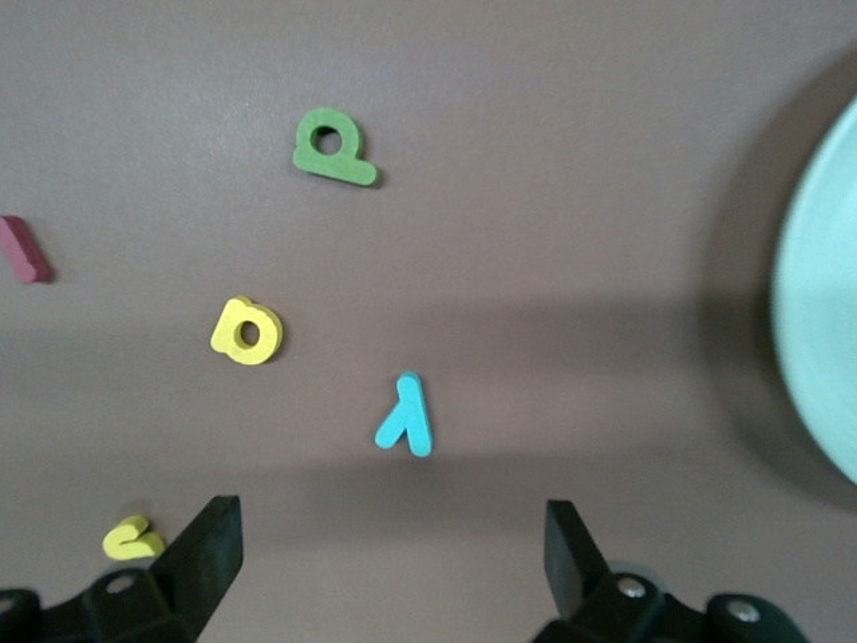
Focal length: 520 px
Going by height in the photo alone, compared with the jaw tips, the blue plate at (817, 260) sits higher.
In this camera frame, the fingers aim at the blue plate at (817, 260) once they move up.
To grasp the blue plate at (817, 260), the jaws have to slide right.
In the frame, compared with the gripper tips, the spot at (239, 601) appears lower.
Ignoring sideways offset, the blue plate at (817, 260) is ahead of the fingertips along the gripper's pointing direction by 3 cm.
